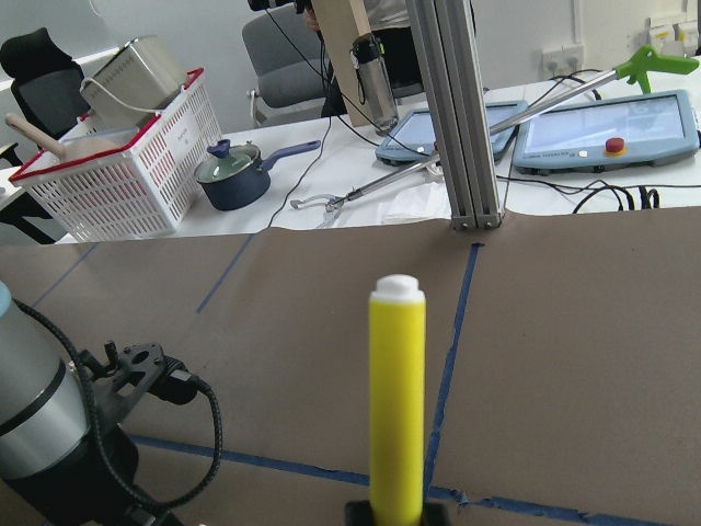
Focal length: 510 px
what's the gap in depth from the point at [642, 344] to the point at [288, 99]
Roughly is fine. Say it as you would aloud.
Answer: eighty-one inches
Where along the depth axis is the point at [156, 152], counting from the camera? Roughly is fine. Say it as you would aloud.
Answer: forty-six inches
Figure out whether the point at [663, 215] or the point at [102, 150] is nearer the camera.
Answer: the point at [663, 215]
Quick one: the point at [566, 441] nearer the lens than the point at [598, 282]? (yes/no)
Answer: yes
